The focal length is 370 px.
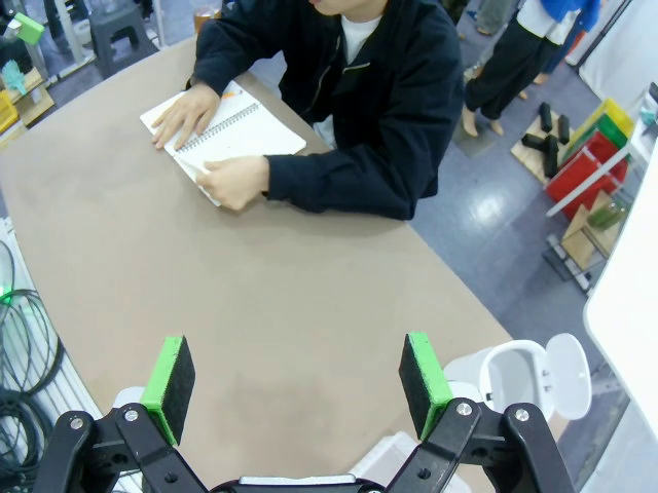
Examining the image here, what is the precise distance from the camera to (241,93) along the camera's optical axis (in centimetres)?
71.1

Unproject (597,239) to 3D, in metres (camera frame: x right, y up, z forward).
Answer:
(1.288, 0.077, 1.473)

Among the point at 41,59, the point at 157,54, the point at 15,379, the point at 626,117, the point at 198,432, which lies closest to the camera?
the point at 198,432

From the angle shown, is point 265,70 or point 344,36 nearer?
point 344,36

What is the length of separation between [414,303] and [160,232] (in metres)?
0.436

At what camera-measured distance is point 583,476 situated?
1331 millimetres

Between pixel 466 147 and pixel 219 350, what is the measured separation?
1.871 m

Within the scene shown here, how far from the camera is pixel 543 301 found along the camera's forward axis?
167.6 cm

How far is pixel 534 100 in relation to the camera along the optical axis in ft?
7.563

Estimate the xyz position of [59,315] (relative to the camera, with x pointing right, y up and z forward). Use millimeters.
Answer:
(-442, -98, 495)

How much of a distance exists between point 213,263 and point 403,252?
31.7 centimetres

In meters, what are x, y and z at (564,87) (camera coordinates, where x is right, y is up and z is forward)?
(1.988, 1.421, 2.492)

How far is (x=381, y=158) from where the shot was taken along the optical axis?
60.7 cm

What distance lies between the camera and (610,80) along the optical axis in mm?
2422

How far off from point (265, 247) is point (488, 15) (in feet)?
9.750

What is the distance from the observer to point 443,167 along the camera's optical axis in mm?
1875

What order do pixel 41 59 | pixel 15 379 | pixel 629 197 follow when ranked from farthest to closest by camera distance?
pixel 629 197, pixel 41 59, pixel 15 379

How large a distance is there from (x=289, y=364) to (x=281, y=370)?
1.5 cm

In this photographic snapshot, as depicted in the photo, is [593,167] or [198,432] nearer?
[198,432]

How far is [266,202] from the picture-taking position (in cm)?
62.9

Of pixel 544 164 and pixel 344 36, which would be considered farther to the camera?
pixel 544 164

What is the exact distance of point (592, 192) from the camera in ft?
5.379

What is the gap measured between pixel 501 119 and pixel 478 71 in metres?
0.344
